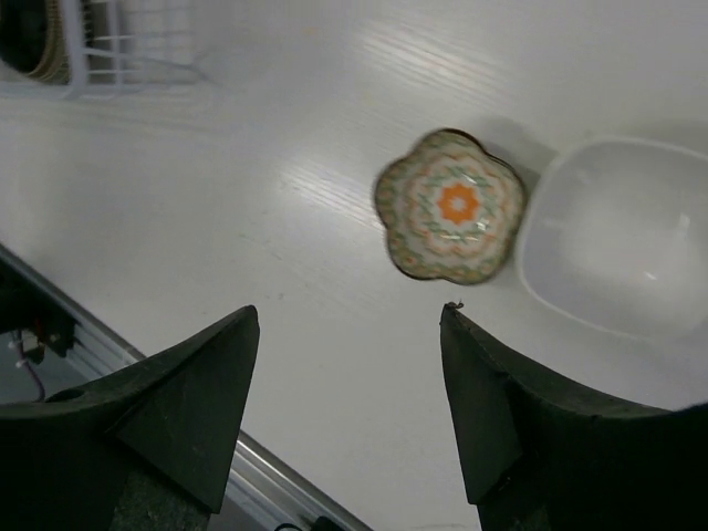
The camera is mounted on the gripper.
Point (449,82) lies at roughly twenty-nine centimetres from the camera.
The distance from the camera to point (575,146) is twenty-seven centimetres.
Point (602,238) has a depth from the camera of twenty-eight centimetres.
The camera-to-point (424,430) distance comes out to thirty-seven centimetres.
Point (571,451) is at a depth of five centimetres.
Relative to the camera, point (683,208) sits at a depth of twenty-five centimetres.
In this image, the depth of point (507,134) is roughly twenty-nine centimetres.
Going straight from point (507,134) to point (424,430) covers twenty-five centimetres.
